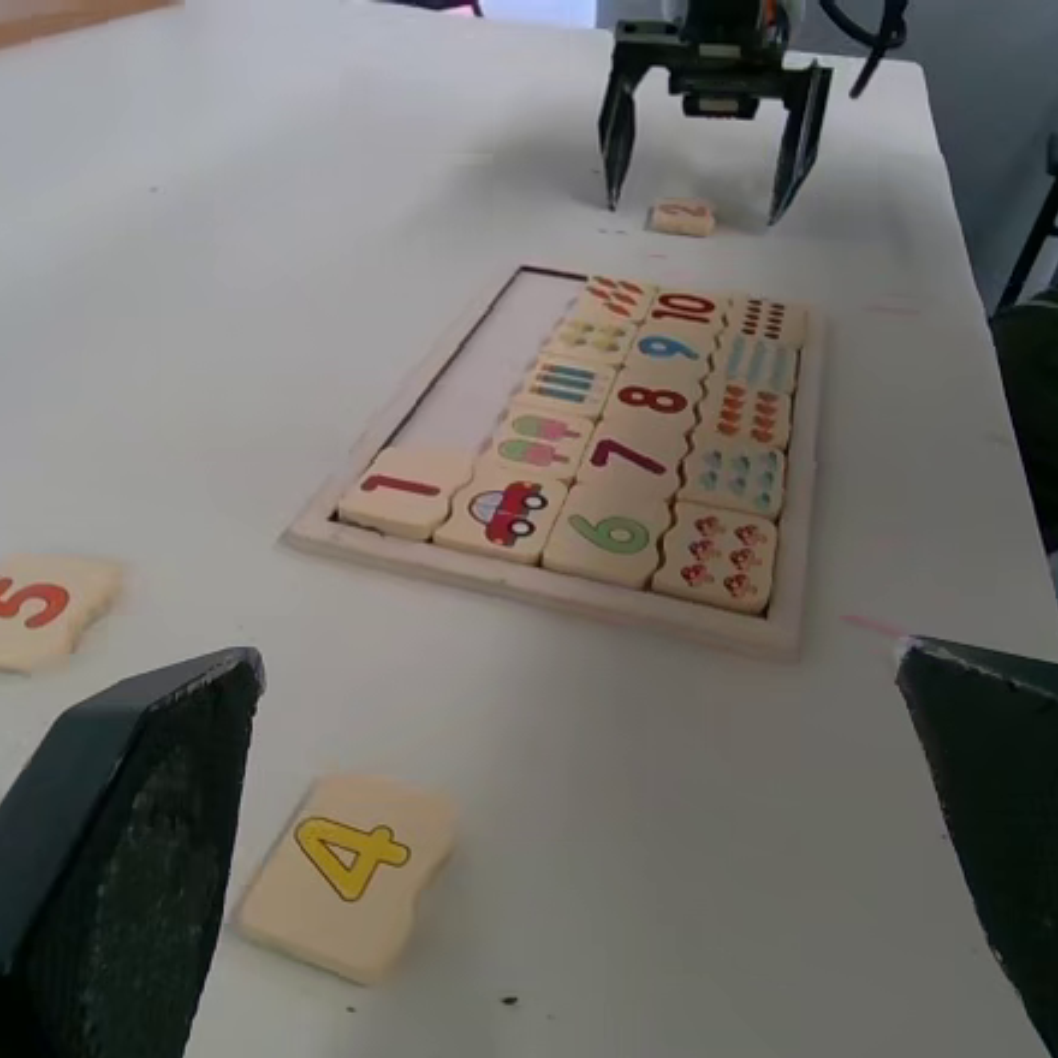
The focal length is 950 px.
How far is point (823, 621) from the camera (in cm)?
22.8
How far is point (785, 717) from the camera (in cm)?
20.3
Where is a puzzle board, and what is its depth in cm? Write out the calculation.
Position in the image: (645, 414)
Edge pixels: (397, 395), (815, 488)
Size in the image = √((815 − 397)² + (488 − 395)²) = 428 px
True size ≈ 12.8 cm
Depth = focal length × true size ÷ size in the image = 950 × 12.8 ÷ 428 = 28.4 cm
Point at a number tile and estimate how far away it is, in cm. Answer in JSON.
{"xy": [25, 623], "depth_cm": 20.9}
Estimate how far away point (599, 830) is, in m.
0.18
